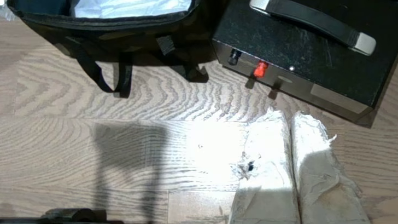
Measured in 3D, the distance from the case near (311, 50) to the bag near (124, 33) is 291 millimeters.
The bag near (124, 33) is at a depth of 591 millimeters.
From the lens, the case near (311, 50) is about 527 millimeters away.
The distance between the camera and point (391, 199) comes out to 590 millimeters.
In camera coordinates, point (341, 139) has a depth of 625 millimeters.
From the look of it, point (124, 164) is 700 millimeters from the camera.
